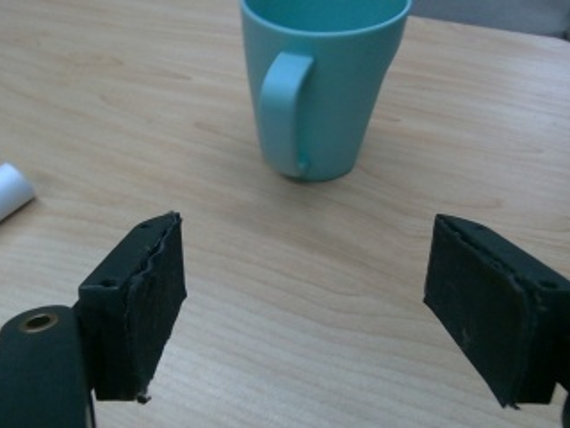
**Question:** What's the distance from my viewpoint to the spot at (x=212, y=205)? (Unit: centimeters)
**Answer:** 23.8

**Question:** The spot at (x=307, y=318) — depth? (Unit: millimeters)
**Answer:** 192

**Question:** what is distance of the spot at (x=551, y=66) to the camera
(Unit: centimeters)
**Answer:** 34.4

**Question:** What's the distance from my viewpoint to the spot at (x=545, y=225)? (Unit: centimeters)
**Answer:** 23.2

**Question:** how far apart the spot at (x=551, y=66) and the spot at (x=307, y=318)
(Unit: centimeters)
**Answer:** 32.4

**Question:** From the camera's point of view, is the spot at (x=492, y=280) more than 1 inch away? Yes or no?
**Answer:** yes

